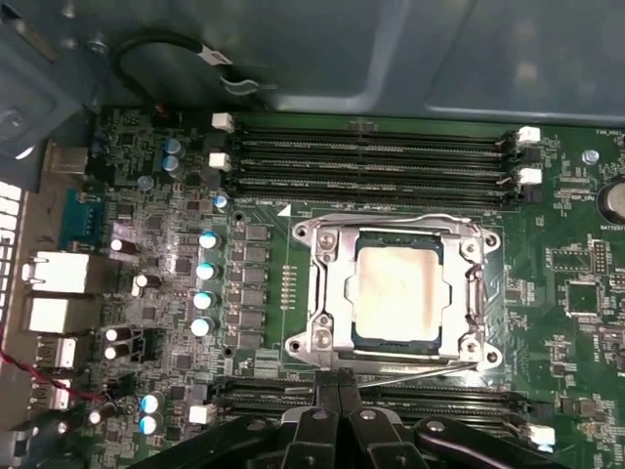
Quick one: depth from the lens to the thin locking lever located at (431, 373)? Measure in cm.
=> The thin locking lever located at (431, 373) sits 18.1 cm from the camera.
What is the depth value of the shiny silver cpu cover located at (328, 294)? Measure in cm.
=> The shiny silver cpu cover located at (328, 294) is at a depth of 18.4 cm.
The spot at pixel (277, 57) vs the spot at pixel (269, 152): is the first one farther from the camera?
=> no
